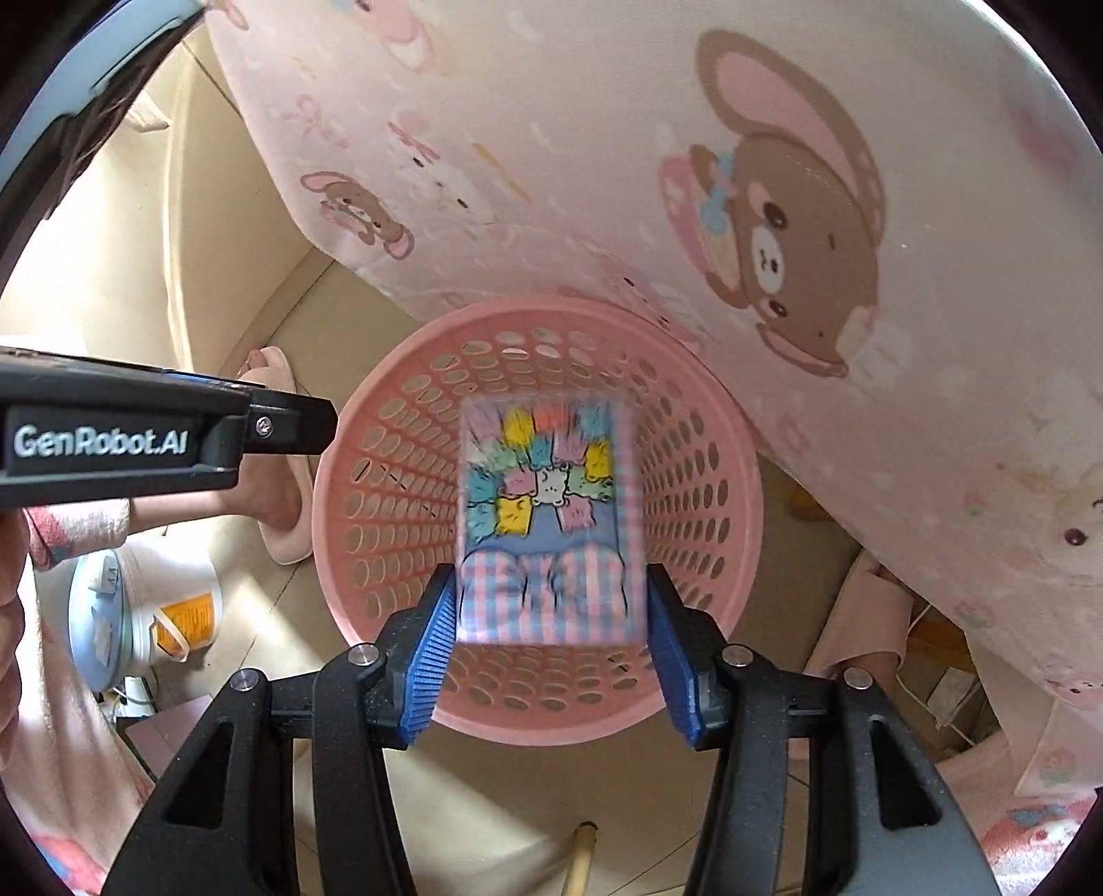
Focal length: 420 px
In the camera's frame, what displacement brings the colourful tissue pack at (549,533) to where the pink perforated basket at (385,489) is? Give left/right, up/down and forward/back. 113 millimeters left, 2 millimeters up, 157 millimeters forward
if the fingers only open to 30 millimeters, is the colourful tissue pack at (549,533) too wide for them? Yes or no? yes
